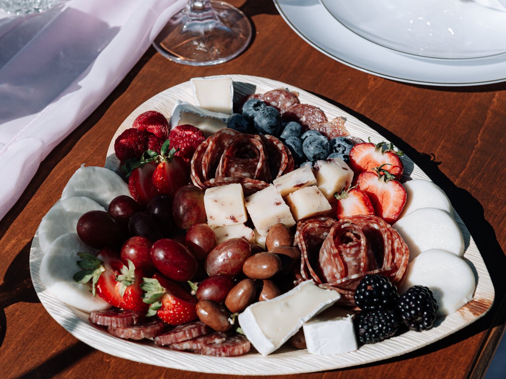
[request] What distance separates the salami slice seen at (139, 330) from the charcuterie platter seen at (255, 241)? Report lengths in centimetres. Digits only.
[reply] 9.8
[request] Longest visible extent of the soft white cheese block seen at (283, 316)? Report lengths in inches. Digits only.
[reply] 2.2
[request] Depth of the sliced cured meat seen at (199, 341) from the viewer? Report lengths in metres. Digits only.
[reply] 0.410
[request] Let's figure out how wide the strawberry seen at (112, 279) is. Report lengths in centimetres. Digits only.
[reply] 2.7
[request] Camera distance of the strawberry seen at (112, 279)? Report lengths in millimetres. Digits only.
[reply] 429
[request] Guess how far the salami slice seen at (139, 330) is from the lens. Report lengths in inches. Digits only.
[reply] 16.2
